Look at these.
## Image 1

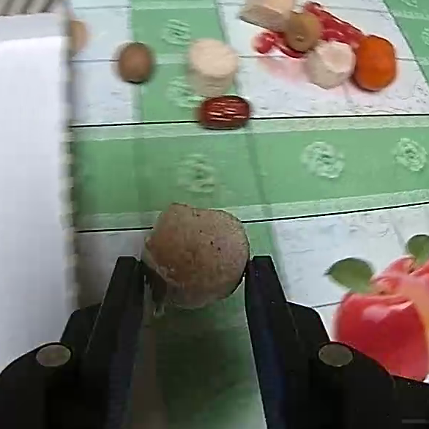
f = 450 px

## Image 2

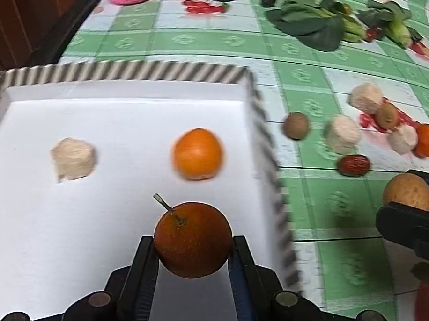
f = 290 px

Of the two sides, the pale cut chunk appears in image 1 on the right.
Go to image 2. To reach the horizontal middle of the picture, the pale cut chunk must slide right.
